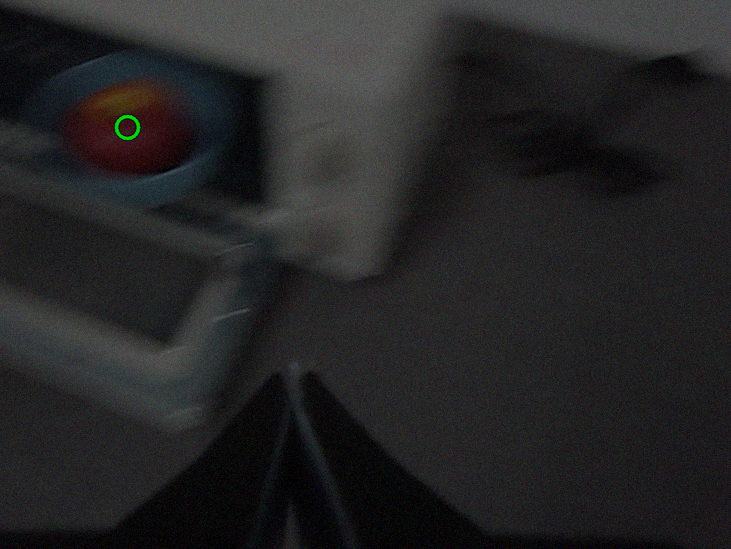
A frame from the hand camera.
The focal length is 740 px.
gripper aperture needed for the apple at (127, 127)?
Around 3 inches.
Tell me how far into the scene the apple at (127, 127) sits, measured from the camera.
Around 18 inches.
